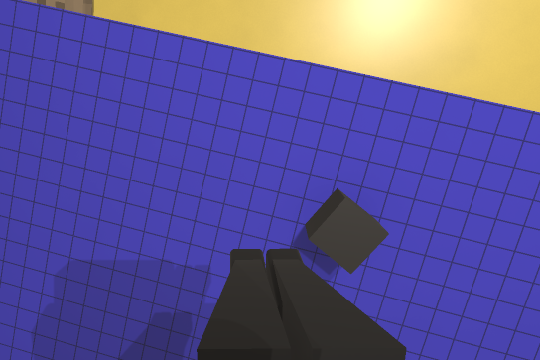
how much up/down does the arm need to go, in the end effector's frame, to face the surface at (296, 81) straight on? 5 cm up in the wrist view.
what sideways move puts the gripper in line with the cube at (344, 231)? Roughly 6 cm to the right.
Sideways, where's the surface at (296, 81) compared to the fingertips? 3 cm to the right, approximately.
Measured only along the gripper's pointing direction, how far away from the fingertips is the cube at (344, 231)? 11 cm from the fingertips.
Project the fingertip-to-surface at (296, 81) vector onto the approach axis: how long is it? About 15 cm, forward only.
